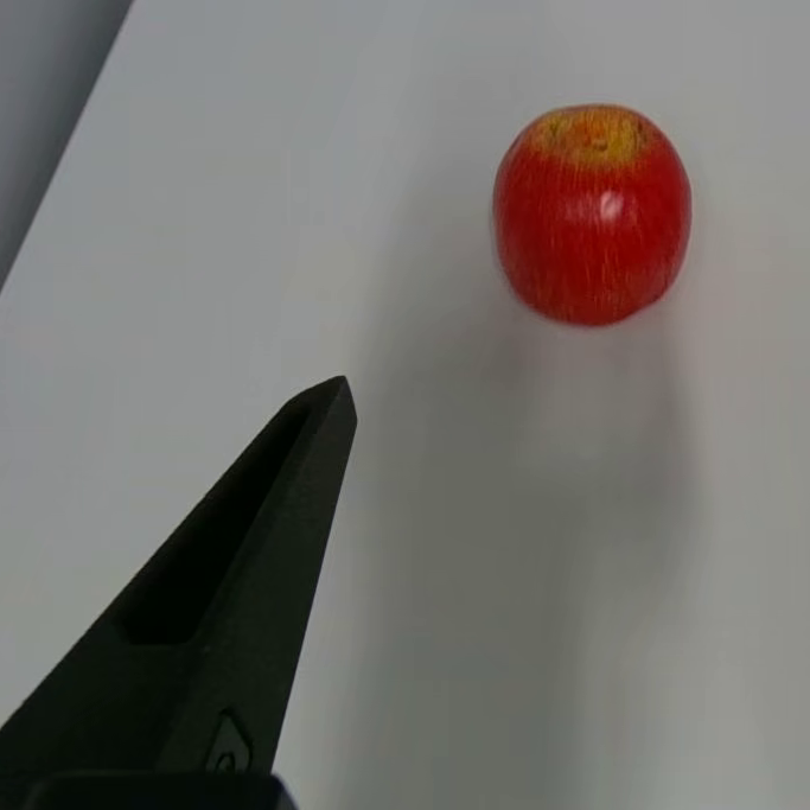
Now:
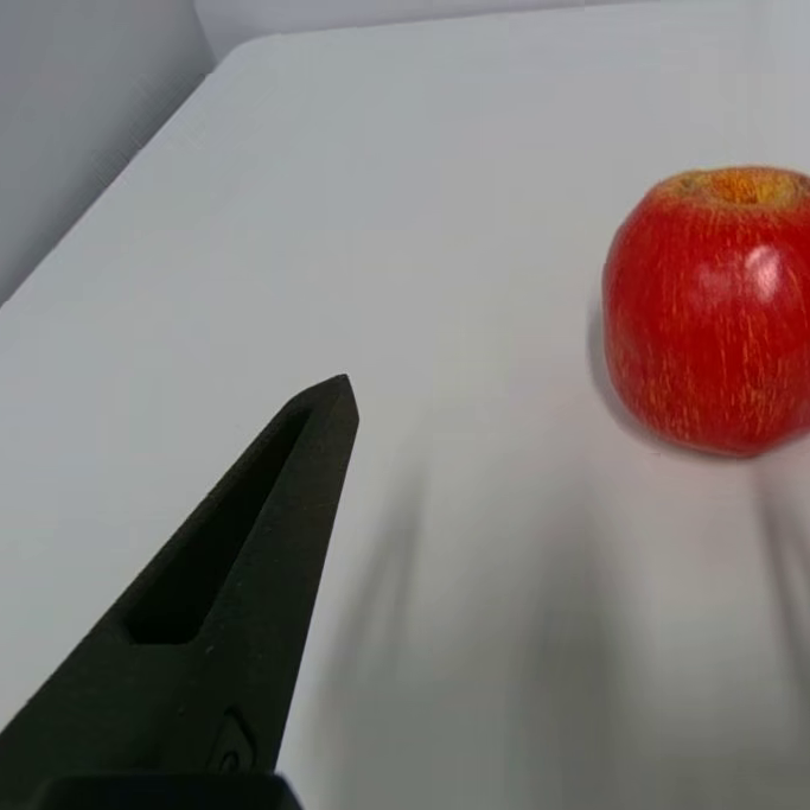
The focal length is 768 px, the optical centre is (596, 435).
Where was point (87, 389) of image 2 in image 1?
[48, 610]
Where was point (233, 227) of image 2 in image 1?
[181, 339]
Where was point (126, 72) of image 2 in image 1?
[19, 51]
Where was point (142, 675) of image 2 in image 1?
on the gripper
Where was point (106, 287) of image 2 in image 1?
[45, 433]
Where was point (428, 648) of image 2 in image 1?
out of view
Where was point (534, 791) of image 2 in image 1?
out of view
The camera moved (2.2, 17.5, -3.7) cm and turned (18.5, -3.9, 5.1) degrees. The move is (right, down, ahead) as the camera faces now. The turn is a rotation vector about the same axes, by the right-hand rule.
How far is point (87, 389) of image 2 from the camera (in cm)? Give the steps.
Same point in image 1: (48, 610)
Lens distortion: small
Corrected for the turn = (48, 610) rotated by (-18.5, 3.9, -5.1) degrees = (81, 940)
Parallax in y = 940 - 389 = 551 px
Pixels from centre = 940 - 435 = 505 px
Depth = (focal length * move down - pixels from centre * move ahead) / parallax = (768 * 17.5 - 505 * (-3.7)) / 551 = (13440 - (-1868.5)) / 551 = 15308.5 / 551 = 27.8 cm
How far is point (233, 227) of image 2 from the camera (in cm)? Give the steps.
Same point in image 1: (181, 339)
Lens distortion: small
Corrected for the turn = (181, 339) rotated by (-18.5, 3.9, -5.1) degrees = (244, 623)
Parallax in y = 623 - 227 = 396 px
Pixels from centre = 623 - 435 = 188 px
Depth = (focal length * move down - pixels from centre * move ahead) / parallax = (768 * 17.5 - 188 * (-3.7)) / 396 = (13440 - (-695.6)) / 396 = 14135.6 / 396 = 35.7 cm
